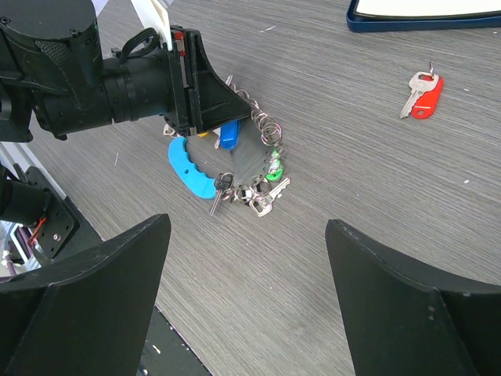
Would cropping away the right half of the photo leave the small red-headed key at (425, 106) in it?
No
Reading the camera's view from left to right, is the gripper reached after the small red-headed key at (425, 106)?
No
